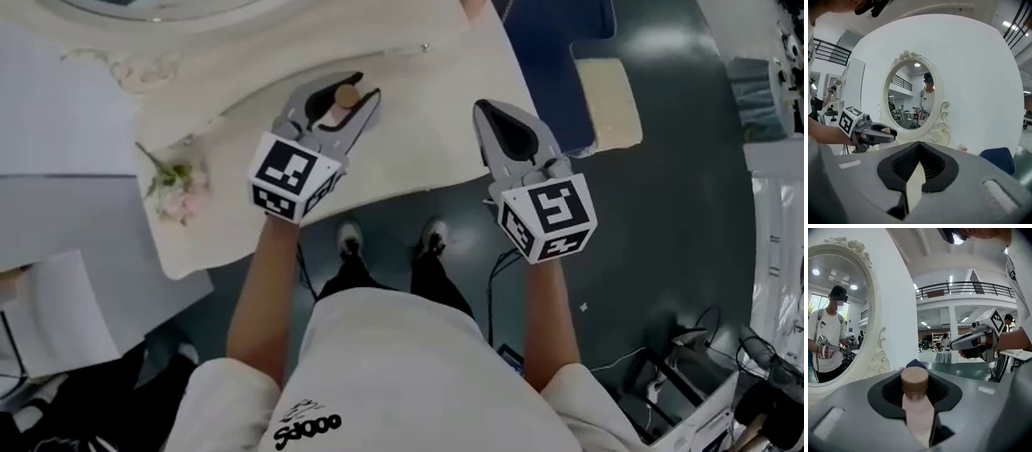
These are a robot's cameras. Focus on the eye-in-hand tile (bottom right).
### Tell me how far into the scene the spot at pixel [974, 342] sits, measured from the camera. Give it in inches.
~5.9 inches

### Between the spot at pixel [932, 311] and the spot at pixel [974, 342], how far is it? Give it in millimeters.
~3101 millimeters

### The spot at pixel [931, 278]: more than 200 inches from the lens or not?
No

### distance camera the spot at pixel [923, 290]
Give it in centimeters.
~278.7 centimeters

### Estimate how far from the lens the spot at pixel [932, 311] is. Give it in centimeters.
~290.8 centimeters

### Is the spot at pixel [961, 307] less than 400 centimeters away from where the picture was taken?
Yes

